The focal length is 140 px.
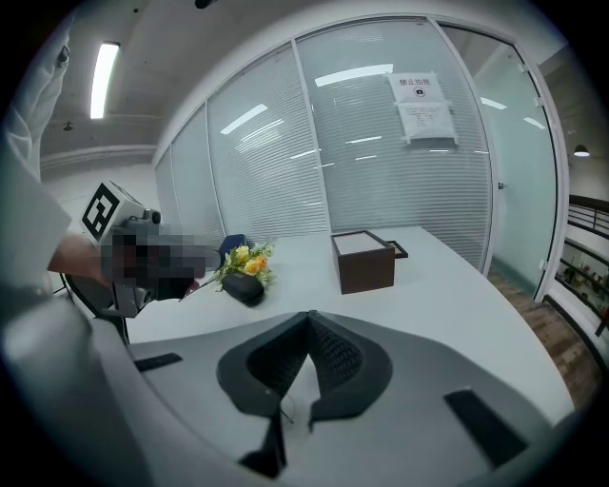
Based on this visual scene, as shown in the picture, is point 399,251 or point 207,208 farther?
point 207,208

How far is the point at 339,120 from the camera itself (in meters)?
0.723

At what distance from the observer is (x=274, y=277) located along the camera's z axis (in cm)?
46.2

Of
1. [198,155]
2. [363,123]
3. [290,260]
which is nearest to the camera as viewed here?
[290,260]

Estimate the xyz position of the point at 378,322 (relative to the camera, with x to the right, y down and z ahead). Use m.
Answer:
(0.123, 0.140, 0.218)

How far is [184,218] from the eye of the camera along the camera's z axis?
173.9 centimetres

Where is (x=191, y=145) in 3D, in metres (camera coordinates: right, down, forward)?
(-1.422, -1.202, 1.273)

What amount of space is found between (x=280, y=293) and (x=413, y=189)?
87.7cm

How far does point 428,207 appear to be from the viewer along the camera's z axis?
687mm

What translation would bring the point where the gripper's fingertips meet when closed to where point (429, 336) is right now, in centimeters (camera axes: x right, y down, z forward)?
(19.5, 9.1, 5.2)

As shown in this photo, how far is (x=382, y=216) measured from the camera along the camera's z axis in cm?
81.0

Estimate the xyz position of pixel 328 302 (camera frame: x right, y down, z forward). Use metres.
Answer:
(0.046, 0.131, 0.299)

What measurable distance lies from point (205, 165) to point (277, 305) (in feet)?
5.631

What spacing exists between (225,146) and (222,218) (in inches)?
28.00

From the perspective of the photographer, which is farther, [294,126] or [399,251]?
[294,126]

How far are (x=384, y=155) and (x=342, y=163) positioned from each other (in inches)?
10.17

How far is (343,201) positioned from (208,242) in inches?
65.05

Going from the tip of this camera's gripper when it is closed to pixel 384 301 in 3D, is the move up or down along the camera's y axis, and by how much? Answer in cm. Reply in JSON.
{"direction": "down", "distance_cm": 6.8}

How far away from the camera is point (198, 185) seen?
1.386 metres

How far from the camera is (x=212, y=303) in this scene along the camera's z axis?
350 mm

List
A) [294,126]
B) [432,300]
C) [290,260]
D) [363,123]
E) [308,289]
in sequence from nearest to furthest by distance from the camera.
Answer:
[432,300] → [308,289] → [290,260] → [363,123] → [294,126]

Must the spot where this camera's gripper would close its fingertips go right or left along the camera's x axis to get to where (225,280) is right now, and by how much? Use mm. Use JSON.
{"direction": "left", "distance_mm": 232}

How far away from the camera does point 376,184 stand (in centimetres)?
76.9

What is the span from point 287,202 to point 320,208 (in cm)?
24.9

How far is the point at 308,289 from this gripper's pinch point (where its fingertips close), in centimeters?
26.6

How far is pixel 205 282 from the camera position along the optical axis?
48.8 cm

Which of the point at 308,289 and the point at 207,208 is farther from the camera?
the point at 207,208
